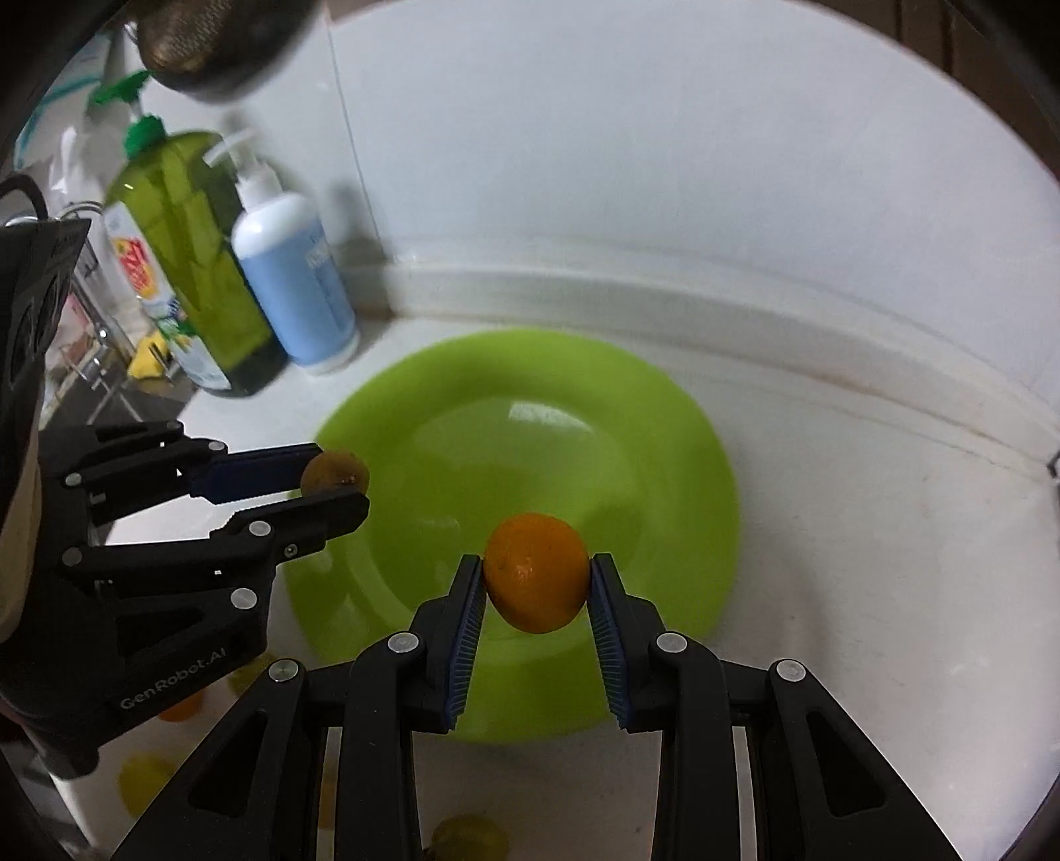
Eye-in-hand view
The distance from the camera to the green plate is 221mm.
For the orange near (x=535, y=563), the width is 29mm.
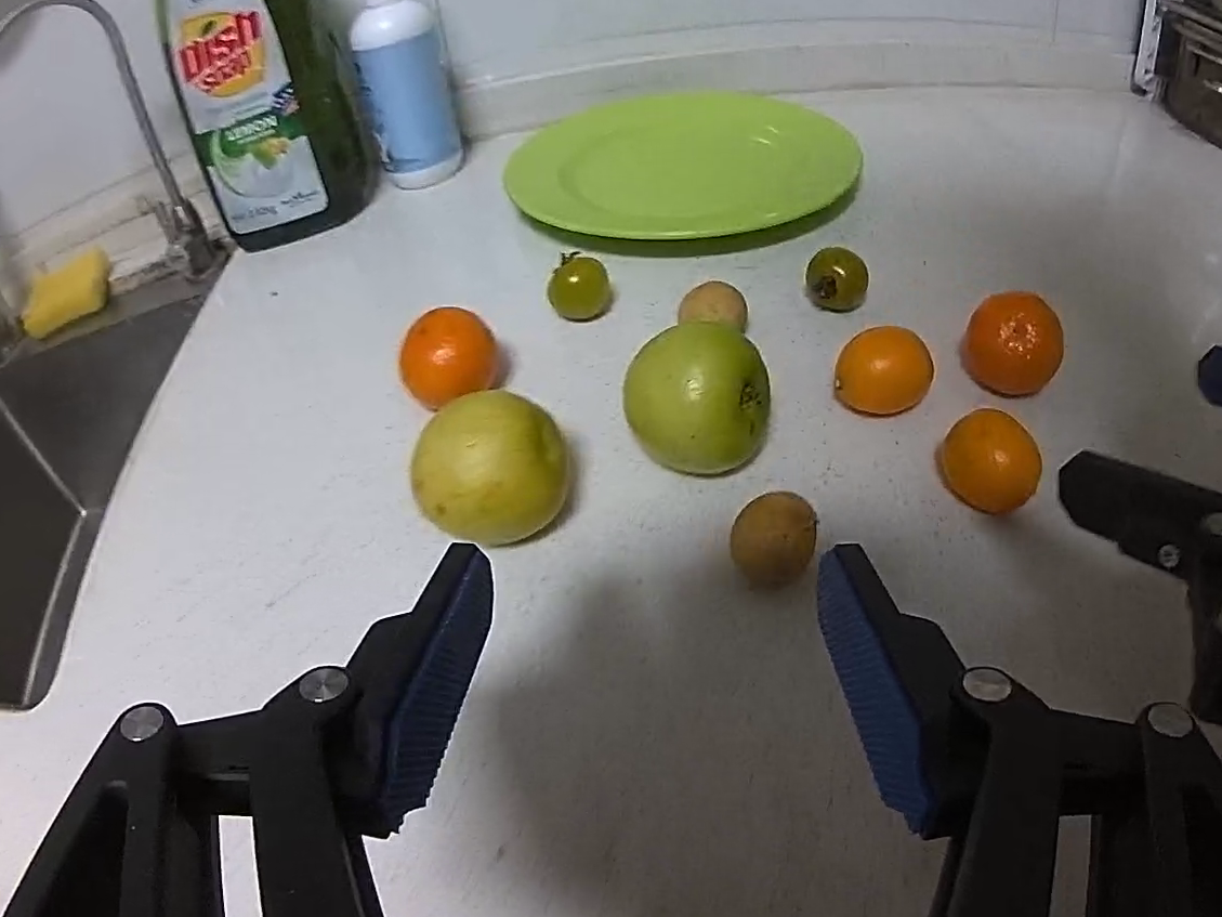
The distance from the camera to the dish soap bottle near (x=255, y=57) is 316mm.
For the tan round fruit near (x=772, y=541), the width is 25mm.
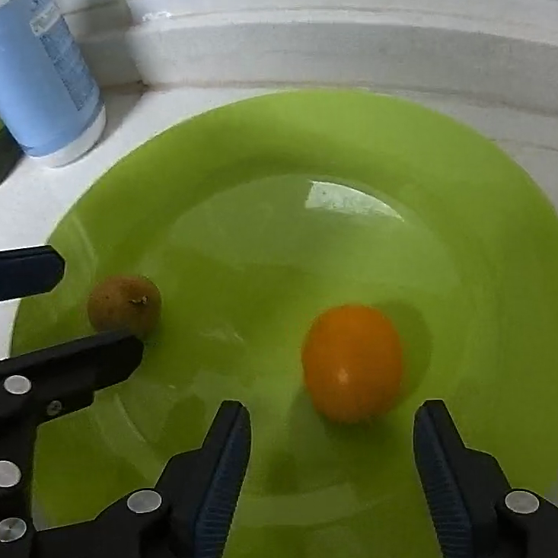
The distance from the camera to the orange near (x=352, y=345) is 131mm.
